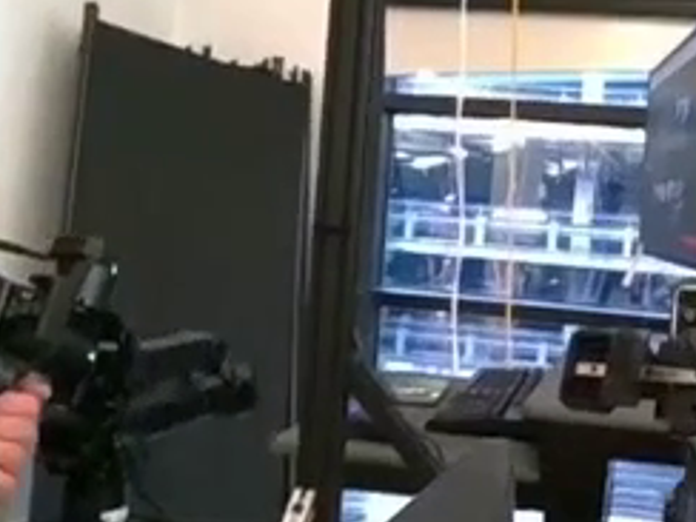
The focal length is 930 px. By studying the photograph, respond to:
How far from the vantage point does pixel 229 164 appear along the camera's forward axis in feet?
11.826

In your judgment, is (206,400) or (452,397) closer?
(206,400)

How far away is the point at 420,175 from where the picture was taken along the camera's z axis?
3.834 meters

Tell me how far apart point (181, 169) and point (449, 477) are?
351.1 centimetres

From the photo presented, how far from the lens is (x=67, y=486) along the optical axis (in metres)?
0.971

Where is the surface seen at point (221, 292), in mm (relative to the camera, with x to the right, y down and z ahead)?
(-445, 121, 3549)

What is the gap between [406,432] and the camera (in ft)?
2.772

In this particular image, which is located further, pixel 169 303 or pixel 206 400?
pixel 169 303

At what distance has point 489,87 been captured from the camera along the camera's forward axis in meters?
3.700

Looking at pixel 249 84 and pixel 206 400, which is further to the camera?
pixel 249 84

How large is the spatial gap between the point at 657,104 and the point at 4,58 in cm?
233.7

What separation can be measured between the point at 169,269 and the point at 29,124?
65.5cm

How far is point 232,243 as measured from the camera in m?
3.582

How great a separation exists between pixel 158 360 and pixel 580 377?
1.735 feet

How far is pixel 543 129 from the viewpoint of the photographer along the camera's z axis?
11.956 feet

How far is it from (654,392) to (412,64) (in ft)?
10.796

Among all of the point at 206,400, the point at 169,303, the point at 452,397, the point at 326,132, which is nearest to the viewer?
the point at 326,132

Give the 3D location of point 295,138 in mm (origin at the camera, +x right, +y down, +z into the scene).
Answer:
(-181, -467, 3696)

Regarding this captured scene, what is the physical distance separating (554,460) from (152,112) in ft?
8.795

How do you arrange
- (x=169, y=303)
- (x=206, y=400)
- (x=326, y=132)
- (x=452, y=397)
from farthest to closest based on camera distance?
(x=169, y=303)
(x=452, y=397)
(x=206, y=400)
(x=326, y=132)

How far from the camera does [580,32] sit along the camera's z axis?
357.4 centimetres

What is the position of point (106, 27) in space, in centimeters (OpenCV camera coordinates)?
(-81.0, -80.7, 348.1)

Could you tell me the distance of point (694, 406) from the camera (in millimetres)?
626
